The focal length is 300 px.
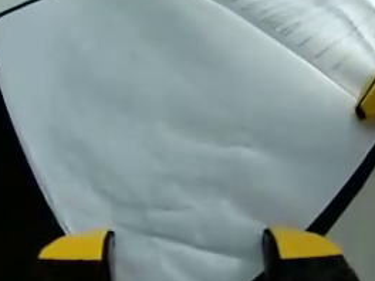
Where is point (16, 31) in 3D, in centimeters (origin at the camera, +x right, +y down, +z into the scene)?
(-15.3, -9.1, 22.1)

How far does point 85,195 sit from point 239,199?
2.94 inches

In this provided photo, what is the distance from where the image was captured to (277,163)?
6.02 inches

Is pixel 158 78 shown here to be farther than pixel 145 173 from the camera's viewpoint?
Yes

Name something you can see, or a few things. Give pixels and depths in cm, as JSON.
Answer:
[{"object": "blank page", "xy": [158, 111], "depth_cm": 17.2}]

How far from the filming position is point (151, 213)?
0.450 feet

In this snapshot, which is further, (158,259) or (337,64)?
(337,64)

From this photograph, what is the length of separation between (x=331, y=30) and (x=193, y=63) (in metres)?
0.130

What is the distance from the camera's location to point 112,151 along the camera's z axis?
157 millimetres

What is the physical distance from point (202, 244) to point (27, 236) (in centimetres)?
8.3

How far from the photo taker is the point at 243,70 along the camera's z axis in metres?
0.192

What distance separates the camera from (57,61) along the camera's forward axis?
0.198m

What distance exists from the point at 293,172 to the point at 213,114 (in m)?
0.056

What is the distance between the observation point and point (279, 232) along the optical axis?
0.345 ft

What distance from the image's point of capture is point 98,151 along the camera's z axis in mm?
156

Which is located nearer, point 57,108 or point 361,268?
point 361,268

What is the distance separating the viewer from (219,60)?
19.7 cm

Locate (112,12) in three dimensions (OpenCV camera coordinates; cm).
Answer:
(-6.5, -10.9, 23.4)
